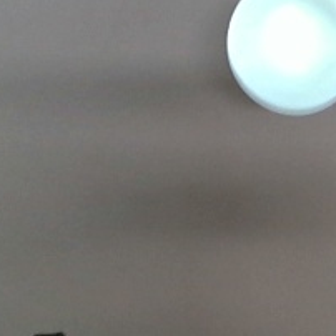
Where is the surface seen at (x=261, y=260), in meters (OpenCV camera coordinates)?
(0.069, 0.067, 0.473)

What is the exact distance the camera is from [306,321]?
47.5 cm

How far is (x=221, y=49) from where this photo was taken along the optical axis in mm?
445

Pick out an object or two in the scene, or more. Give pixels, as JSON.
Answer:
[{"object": "cup", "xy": [293, 44]}]

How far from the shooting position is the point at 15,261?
53.1cm

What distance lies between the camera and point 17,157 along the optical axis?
50.9 centimetres

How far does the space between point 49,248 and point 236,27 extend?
239mm

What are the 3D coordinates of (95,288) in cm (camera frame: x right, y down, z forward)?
(-5.1, 9.0, 51.7)

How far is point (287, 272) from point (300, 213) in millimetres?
45

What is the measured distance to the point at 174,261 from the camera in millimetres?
493

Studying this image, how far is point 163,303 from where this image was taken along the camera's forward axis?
0.504m

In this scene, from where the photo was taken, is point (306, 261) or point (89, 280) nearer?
point (306, 261)

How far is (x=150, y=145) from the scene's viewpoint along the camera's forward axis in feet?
1.564

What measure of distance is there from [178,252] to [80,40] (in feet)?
0.554

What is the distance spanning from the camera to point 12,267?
53.2 cm

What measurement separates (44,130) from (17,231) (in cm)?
8.3
